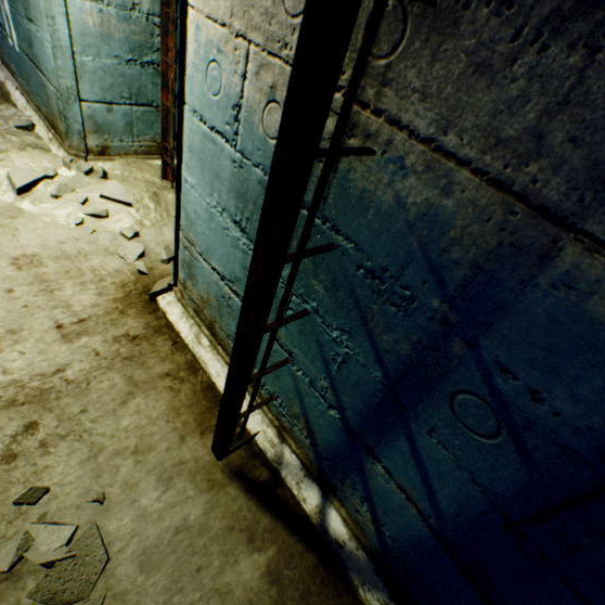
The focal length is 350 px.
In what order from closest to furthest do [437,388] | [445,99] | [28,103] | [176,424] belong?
[445,99], [437,388], [176,424], [28,103]

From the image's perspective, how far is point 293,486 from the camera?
1.67 metres

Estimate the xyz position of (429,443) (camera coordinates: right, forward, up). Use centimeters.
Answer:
(40, 106, -44)

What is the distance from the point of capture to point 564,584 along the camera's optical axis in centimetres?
84

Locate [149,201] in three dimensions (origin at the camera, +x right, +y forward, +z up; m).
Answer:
(-1.31, 3.03, 0.86)

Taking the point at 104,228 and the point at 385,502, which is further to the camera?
the point at 104,228

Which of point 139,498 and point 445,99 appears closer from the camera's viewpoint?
point 445,99

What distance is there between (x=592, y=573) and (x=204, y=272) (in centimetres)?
181

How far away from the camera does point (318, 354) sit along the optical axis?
1.35 metres

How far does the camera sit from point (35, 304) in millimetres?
2092

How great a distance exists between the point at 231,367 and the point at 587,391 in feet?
3.31

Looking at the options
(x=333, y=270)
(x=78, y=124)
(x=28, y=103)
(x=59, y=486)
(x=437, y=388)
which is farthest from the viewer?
(x=28, y=103)

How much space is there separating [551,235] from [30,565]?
6.41ft

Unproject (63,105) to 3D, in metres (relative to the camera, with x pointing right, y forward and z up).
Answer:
(-1.92, 2.87, 1.57)

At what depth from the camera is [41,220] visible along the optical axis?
8.65 feet

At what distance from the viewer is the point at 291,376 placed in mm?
1547

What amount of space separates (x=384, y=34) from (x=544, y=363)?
835mm

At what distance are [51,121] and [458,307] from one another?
13.1 feet

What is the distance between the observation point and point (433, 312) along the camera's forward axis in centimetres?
93

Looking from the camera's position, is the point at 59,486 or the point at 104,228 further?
the point at 104,228

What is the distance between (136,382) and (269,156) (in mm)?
1405

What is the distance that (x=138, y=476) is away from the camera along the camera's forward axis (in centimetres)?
157

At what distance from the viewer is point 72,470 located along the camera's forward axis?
1517mm
